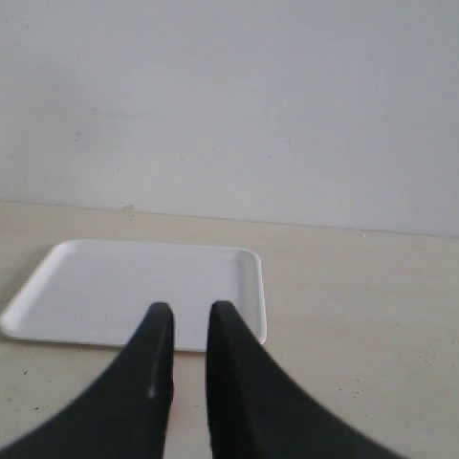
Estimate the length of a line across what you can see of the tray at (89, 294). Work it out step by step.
Real size ~ 26.0 cm
Opposite edges: (21, 288), (264, 302)
Apparent size = sqrt((264 - 21)**2 + (302 - 288)**2) = 243 px
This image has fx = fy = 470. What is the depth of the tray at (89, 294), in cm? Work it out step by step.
Distance from the camera = focal length * real size / apparent size = 470 * 26.0 / 243 = 50.3 cm
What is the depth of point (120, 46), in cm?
61.8
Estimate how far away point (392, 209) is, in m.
0.66
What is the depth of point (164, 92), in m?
0.64
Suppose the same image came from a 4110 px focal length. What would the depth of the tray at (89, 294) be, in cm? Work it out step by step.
Distance from the camera = focal length * real size / apparent size = 4110 * 26.0 / 243 = 439.8 cm
